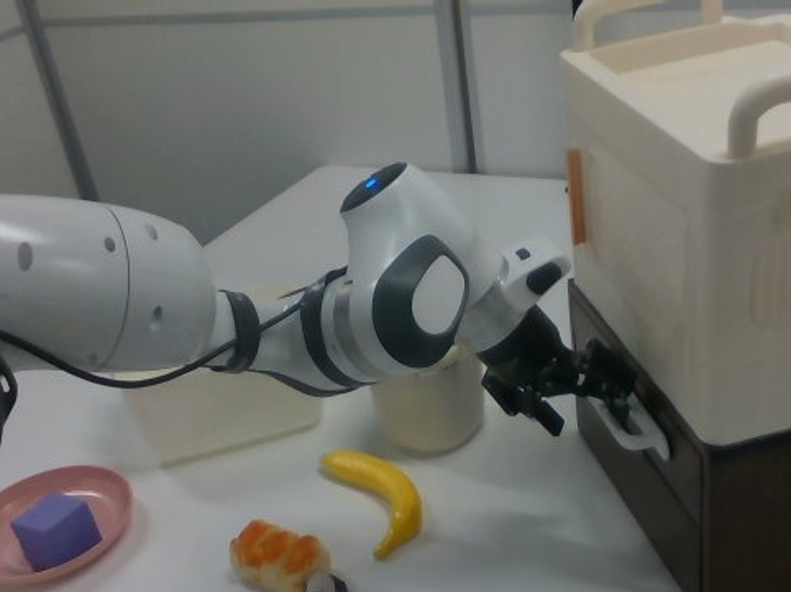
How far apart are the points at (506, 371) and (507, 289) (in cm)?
8.7
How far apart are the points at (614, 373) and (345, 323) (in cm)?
28.0
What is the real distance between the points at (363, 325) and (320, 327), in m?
0.051
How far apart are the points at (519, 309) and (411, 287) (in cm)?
13.9
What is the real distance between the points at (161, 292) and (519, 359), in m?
0.380
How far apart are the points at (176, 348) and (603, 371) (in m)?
0.417
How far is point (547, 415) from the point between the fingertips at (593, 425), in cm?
4.9
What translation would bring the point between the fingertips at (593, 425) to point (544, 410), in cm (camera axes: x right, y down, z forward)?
-4.8, -1.5, 1.6
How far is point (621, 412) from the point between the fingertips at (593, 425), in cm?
5.5
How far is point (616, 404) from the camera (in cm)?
95.1
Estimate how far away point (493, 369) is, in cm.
92.9
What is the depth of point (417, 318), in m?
0.782
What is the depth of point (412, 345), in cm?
78.6
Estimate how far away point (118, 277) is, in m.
0.606
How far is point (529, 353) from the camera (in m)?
0.908
